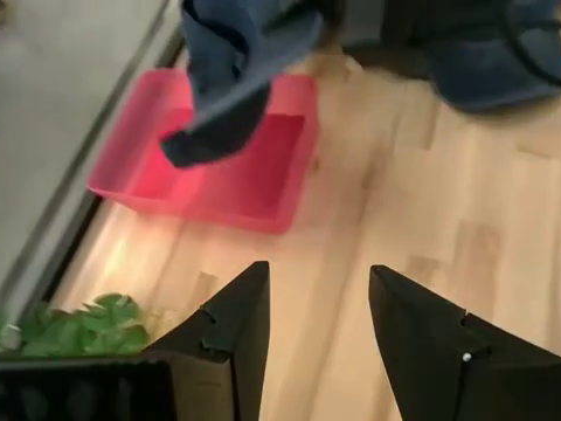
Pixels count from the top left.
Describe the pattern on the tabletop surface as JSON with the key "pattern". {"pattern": "light wood grain in joined strips of varying shades"}
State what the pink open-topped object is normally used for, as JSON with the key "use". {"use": "holding or storing items"}
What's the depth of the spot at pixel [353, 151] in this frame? About 18 in
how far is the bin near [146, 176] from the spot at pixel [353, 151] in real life About 11 in
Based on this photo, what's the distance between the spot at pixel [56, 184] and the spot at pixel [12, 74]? About 39 in
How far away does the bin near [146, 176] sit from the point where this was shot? About 21 in
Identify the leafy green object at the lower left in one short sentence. It looks like a plant or a bunch of green leaves, possibly artificial.
